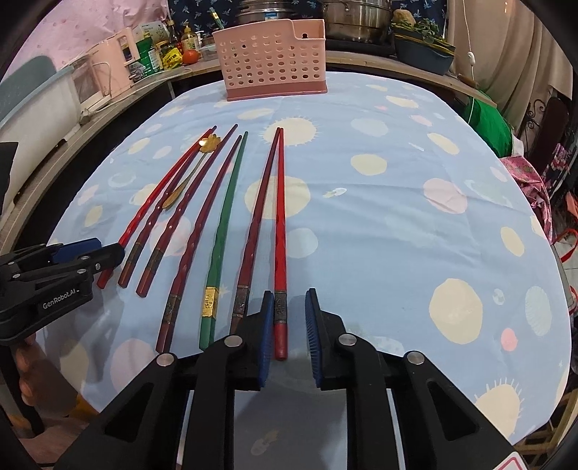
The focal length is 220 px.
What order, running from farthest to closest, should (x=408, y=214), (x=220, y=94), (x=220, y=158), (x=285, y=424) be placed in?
(x=220, y=94) > (x=220, y=158) > (x=408, y=214) > (x=285, y=424)

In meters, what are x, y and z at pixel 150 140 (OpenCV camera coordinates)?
(-0.230, -0.168, 0.286)

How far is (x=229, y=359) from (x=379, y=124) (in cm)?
29.1

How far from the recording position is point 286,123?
25.2 cm

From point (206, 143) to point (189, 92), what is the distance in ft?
1.34

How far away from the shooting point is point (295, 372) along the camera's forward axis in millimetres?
104

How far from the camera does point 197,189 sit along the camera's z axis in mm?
194

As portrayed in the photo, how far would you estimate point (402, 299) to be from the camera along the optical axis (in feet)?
0.40

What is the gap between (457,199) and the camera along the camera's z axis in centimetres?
16.2

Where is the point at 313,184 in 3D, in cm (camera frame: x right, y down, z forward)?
(1.9, -4.8, 18.3)

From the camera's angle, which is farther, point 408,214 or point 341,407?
point 408,214

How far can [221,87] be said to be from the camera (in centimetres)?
42.0

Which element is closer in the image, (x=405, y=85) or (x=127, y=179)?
(x=127, y=179)

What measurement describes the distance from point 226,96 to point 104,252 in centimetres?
38.1

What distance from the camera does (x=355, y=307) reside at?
0.12 metres

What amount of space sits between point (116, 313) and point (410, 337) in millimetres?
204

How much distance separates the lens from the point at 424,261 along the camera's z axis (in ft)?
0.44
